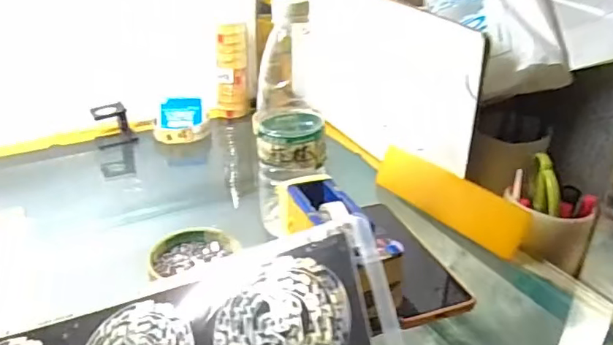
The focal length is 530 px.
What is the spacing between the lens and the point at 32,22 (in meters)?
0.911

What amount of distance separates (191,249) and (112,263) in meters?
0.457

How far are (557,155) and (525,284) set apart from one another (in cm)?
16.6

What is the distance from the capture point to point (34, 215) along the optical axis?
31.45 inches

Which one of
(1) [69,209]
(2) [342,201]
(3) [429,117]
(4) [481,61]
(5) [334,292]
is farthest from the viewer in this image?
(1) [69,209]

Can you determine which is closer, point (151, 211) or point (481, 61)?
point (481, 61)

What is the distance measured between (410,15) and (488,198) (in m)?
0.215

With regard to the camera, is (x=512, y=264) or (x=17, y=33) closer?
(x=512, y=264)

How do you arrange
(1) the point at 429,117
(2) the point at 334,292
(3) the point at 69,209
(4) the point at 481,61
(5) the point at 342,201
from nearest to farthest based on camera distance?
(2) the point at 334,292 → (5) the point at 342,201 → (4) the point at 481,61 → (1) the point at 429,117 → (3) the point at 69,209

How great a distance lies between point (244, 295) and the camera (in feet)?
0.993

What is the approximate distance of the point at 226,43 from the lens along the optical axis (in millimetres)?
776

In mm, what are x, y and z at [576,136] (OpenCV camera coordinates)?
(284, -38, 562)

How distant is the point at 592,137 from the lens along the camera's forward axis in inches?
21.45

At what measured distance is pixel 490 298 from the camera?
0.579 m

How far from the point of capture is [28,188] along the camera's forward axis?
2.546 ft

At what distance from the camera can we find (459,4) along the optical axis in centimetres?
58.9

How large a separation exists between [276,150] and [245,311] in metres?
0.208

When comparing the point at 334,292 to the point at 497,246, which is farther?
the point at 497,246

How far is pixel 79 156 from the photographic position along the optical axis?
80.4 centimetres

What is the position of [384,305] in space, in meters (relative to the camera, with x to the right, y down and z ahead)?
(0.040, 0.069, 0.272)

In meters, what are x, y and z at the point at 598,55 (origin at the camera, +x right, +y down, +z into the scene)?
(0.267, -0.107, 0.490)

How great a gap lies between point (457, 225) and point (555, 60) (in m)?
0.185

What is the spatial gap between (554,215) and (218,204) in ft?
1.845
